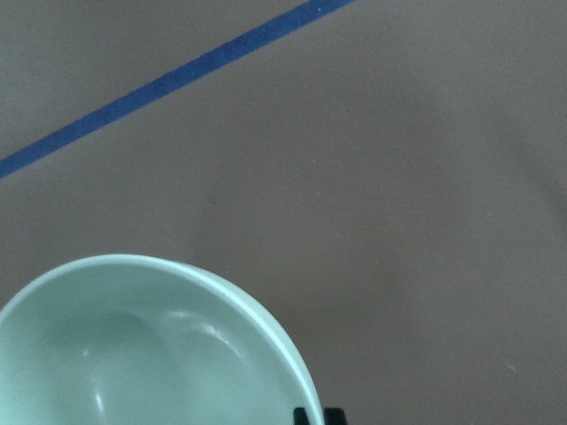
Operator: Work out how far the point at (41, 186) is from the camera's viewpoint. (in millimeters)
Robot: 239 mm, roughly.
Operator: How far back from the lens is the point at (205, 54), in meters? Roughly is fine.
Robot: Roughly 0.21 m.
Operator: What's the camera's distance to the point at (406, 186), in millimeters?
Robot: Around 193 mm.
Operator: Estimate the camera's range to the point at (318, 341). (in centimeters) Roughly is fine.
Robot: 21 cm or so.
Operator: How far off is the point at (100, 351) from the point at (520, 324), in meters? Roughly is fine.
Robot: Close to 0.19 m.
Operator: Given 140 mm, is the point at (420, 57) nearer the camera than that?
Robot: Nope.
